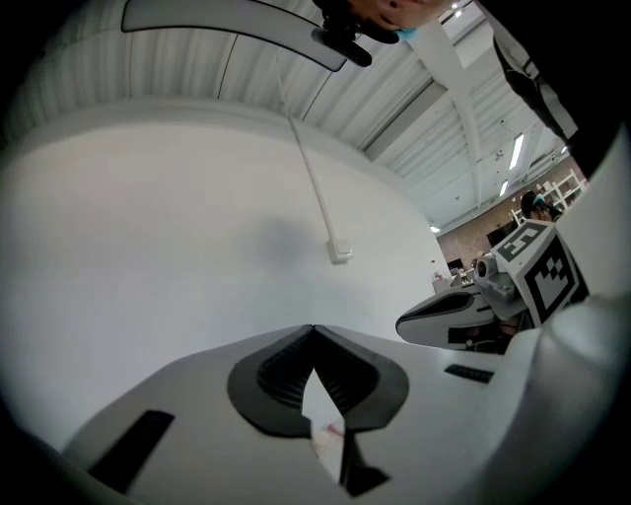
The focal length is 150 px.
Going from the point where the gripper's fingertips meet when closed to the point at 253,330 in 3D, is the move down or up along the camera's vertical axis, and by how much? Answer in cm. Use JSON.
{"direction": "down", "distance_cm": 13.9}

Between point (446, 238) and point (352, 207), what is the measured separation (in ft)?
17.276

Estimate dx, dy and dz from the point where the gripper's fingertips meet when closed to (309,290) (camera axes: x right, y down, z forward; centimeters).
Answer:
(-2.5, 6.5, 32.6)

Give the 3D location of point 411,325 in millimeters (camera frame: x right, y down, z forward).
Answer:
(124, 96, 159)

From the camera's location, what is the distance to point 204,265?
1.041 feet

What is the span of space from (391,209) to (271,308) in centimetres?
110.4

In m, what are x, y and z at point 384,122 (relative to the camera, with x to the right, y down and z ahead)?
(0.678, -1.259, 1.111)

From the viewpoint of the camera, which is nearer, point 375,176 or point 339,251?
point 339,251

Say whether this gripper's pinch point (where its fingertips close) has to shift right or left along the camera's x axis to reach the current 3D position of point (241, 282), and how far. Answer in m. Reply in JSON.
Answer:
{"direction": "left", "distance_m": 0.194}

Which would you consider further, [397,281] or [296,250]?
[397,281]

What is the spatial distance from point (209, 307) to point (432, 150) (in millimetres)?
2529

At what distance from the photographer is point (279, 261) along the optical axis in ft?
1.396

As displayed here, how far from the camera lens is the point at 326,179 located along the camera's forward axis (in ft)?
2.439

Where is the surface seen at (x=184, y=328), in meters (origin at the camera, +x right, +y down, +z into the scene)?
(-0.285, 0.171, 0.242)

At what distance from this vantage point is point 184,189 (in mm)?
349

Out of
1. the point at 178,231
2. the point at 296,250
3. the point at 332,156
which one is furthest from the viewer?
the point at 332,156

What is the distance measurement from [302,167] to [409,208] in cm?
128.6

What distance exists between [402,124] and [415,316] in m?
1.725

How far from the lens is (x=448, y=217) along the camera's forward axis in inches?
117.73

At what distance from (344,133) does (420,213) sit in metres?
1.296

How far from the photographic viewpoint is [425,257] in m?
1.083

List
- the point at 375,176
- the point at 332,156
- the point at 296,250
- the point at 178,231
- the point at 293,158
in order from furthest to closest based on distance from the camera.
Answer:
1. the point at 375,176
2. the point at 332,156
3. the point at 293,158
4. the point at 296,250
5. the point at 178,231

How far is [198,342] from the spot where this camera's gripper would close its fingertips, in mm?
331

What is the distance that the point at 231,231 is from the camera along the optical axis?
1.262ft

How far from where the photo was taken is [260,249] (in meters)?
0.411

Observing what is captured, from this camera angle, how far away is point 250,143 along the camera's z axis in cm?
56.8

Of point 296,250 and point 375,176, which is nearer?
point 296,250
